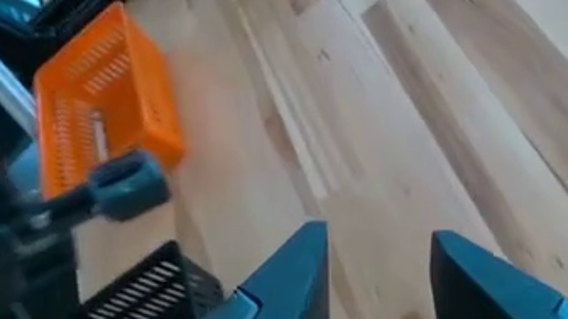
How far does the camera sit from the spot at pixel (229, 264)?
About 38.9 cm
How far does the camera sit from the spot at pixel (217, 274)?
About 39.2 cm
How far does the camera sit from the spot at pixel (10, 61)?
About 58.8 cm
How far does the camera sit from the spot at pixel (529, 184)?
About 28.6 cm
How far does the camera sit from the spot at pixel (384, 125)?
About 35.3 cm
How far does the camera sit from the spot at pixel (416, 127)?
About 33.9 cm
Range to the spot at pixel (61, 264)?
About 27.1 cm
